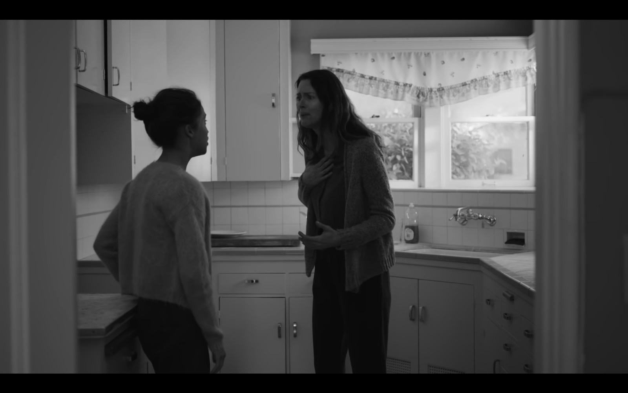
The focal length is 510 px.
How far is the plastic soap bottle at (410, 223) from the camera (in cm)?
321.7
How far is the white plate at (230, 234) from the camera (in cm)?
308.4
